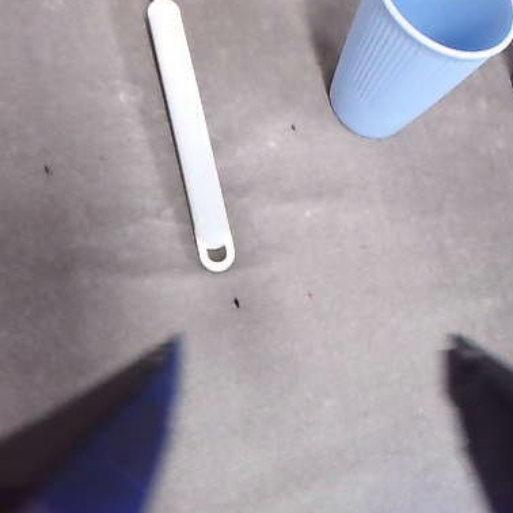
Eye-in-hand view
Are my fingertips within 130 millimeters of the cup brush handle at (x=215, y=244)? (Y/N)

N

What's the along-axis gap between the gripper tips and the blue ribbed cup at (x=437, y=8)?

around 29.0 centimeters

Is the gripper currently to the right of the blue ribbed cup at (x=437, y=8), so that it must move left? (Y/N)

N

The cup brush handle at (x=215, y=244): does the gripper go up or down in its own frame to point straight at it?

down

